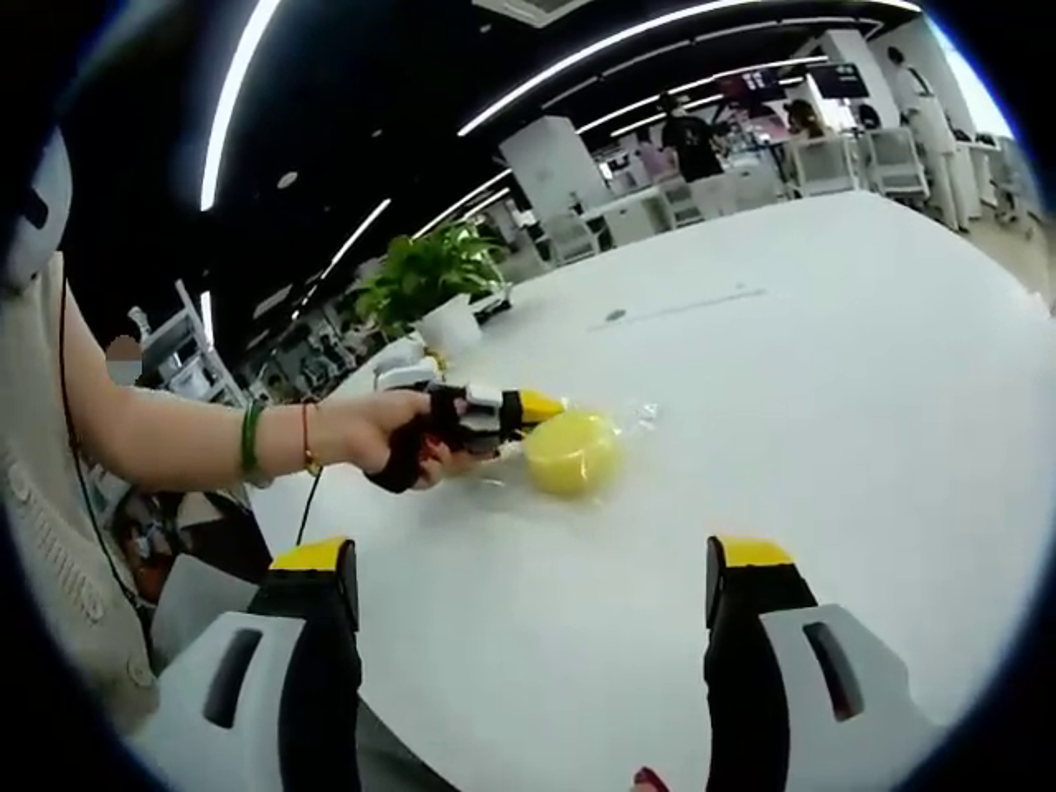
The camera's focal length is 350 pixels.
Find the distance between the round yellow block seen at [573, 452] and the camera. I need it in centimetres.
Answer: about 26.3 cm
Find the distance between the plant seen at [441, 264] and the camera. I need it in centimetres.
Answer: about 75.6 cm
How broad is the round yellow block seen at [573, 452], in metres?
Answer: about 0.076 m
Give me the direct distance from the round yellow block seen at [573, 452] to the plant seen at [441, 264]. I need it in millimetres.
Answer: about 645 mm
